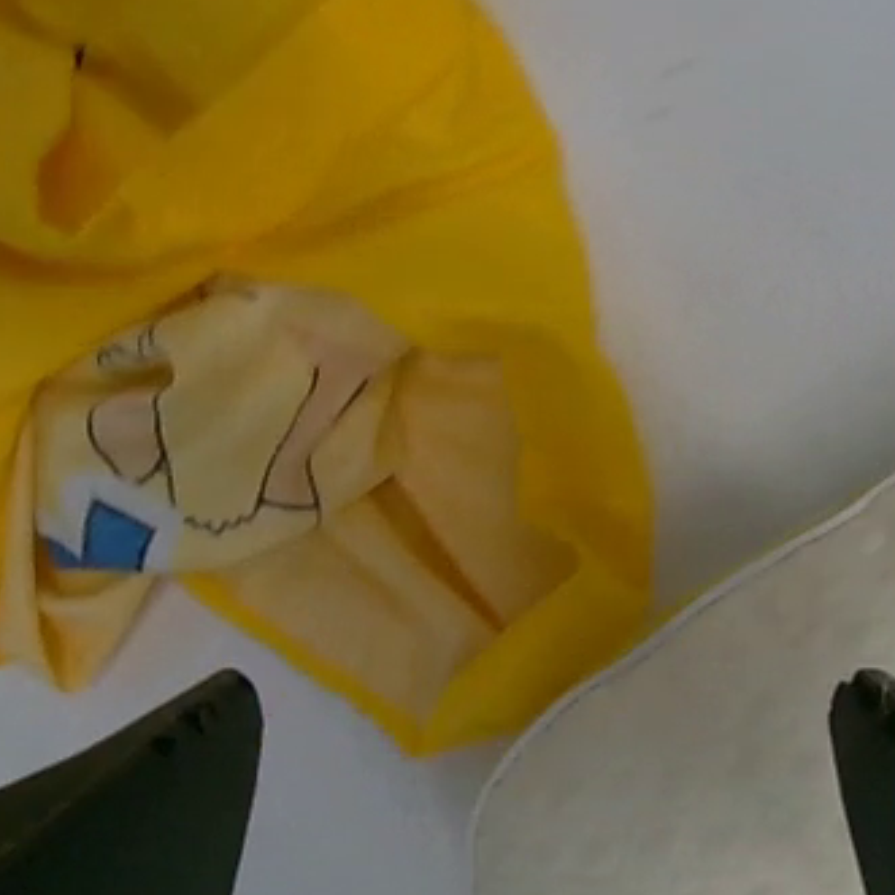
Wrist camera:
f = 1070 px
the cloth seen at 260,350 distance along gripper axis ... 171mm
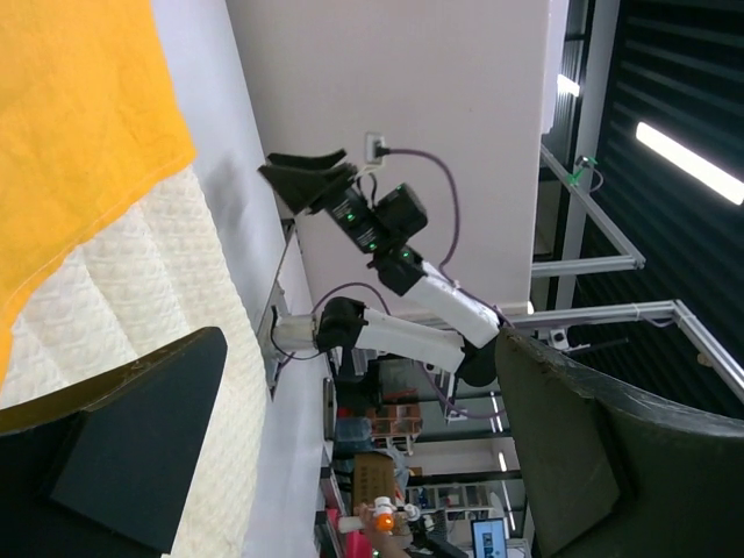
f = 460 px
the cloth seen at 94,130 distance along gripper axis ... 134mm
